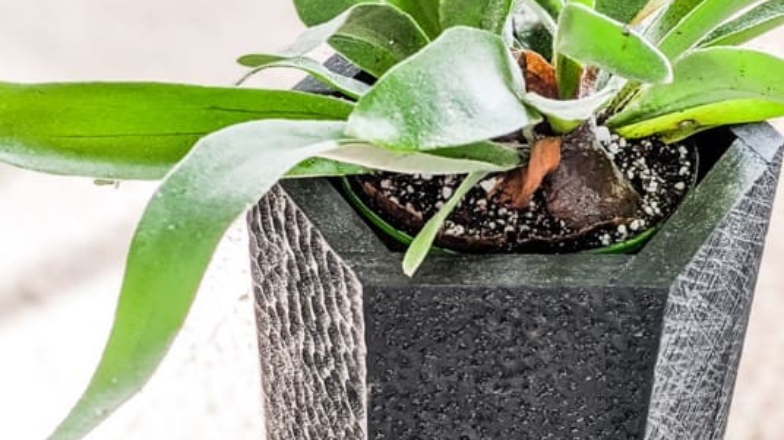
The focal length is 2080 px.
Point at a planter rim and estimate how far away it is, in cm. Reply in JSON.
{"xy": [553, 266], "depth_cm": 76.1}
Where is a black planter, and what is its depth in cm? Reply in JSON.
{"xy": [505, 393], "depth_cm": 78.3}
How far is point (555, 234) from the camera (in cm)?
79.7
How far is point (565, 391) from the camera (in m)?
0.78
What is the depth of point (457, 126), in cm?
69.3
